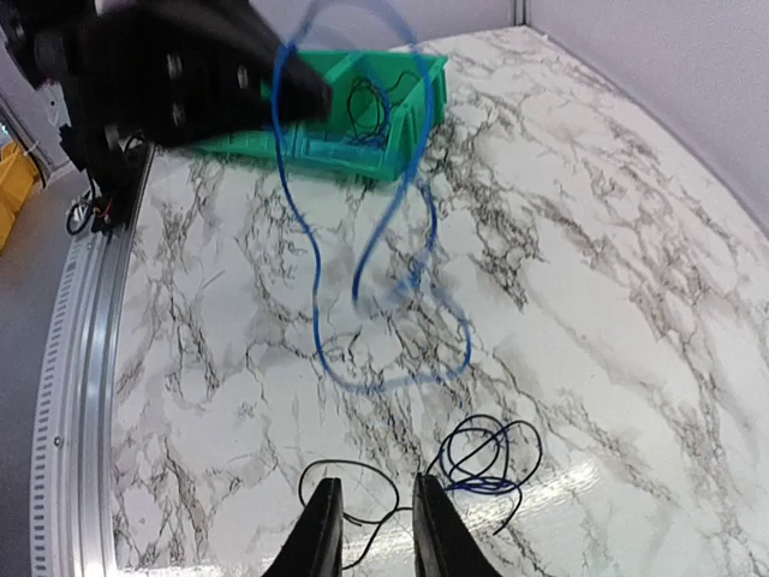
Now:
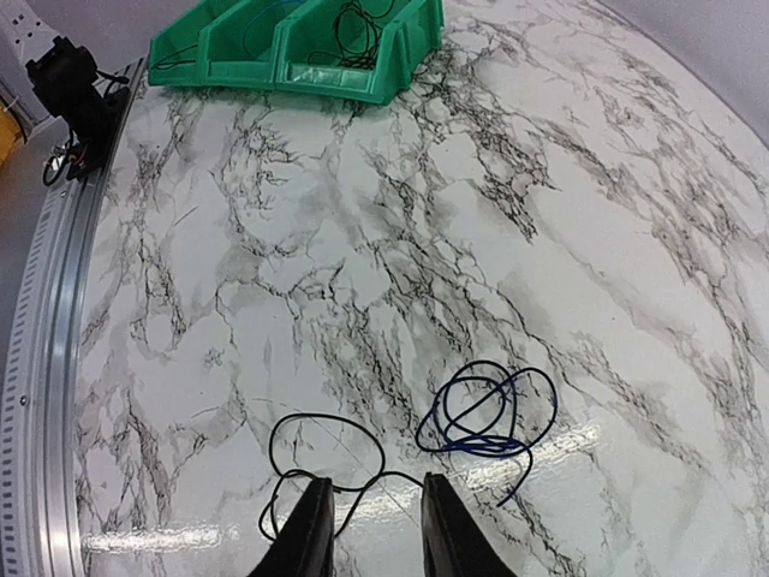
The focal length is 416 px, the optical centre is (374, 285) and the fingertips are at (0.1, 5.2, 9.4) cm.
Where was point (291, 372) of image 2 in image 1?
[317, 424]
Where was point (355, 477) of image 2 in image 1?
[373, 512]
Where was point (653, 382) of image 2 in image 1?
[626, 429]
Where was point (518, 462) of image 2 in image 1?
[510, 497]
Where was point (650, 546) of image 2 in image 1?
[625, 566]
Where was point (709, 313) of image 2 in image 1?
[679, 367]
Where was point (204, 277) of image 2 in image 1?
[235, 337]
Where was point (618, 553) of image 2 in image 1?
[597, 572]
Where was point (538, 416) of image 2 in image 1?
[527, 460]
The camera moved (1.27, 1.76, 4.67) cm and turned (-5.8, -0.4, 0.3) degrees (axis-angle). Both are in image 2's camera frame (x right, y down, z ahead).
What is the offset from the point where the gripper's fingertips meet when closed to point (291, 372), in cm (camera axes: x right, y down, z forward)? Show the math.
Match in image 1: (317, 424)
Lens distortion: small
With the camera's turn undone = (317, 424) rotated by (5.8, 0.4, -0.3) degrees = (322, 379)
Shift in x = 322 − 291 = 31 px
Pixels from centre = 322 − 374 = -52 px
Depth = (focal length × move right − pixels from centre × move ahead) ÷ shift = (416 × 1.27 − (-52) × 4.67) ÷ 31 = (528.32 − (-242.84)) ÷ 31 = 771.16 ÷ 31 = 24.9 cm
Right of the camera ≈ -5.1 cm
Down from the camera ≈ 5.3 cm
From the fingertips = (right, down, depth) − fingertips = (-5.1, 5.3, 24.9) − (0.1, 5.2, 9.4) = (-5.2, 0.1, 15.5) cm
Between the fingers? no
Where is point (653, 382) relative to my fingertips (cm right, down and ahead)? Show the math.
Match in image 1: (626, 429)
Lens distortion: large, but it has little effect on this depth
With the camera's turn undone = (626, 429) rotated by (5.8, 0.4, -0.3) degrees = (623, 383)
Shift in x = 623 − 653 = -30 px
Pixels from centre = 623 − 374 = 249 px
Depth = (focal length × move right − pixels from centre × move ahead) ÷ shift = (416 × 1.27 − 249 × 4.67) ÷ (-30) = (528.32 − 1162.83) ÷ (-30) = -634.51 ÷ (-30) = 21.2 cm
Right of the camera ≈ 17.2 cm
Down from the camera ≈ 6.0 cm
From the fingertips = (right, down, depth) − fingertips = (17.2, 6.0, 21.2) − (0.1, 5.2, 9.4) = (17.1, 0.8, 11.8) cm
Between the fingers? no
